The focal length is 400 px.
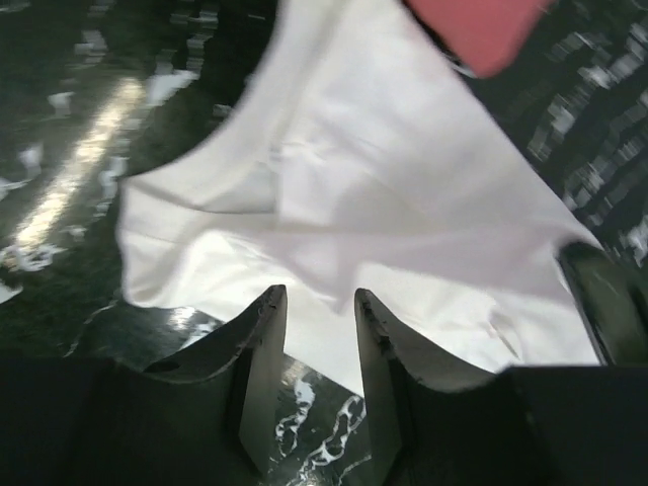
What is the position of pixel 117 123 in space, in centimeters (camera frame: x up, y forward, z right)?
(6.7, 21.3, -11.3)

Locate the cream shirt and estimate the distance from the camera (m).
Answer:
[385, 181], 0.264 m

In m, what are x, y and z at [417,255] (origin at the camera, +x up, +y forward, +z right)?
(-0.007, 0.295, 0.069)

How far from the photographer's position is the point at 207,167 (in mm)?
232

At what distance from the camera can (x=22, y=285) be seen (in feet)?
0.76

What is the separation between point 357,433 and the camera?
1.148ft

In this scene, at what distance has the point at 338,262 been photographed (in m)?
0.28

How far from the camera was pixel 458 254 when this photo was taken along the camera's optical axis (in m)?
0.31

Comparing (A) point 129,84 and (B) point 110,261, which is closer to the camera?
(A) point 129,84

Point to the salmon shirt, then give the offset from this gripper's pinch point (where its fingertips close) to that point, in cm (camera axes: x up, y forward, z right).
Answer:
(486, 30), offset (14.1, 7.0, 9.2)

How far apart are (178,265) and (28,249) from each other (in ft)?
0.27

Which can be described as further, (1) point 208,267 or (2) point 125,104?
(1) point 208,267

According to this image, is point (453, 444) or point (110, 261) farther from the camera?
point (110, 261)

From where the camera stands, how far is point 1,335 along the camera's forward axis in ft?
0.78

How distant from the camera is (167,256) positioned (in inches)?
9.36

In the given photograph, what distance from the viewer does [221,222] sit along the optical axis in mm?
246

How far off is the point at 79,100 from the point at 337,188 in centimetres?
15.2

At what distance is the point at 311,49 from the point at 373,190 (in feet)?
0.31

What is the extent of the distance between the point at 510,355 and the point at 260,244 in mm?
250
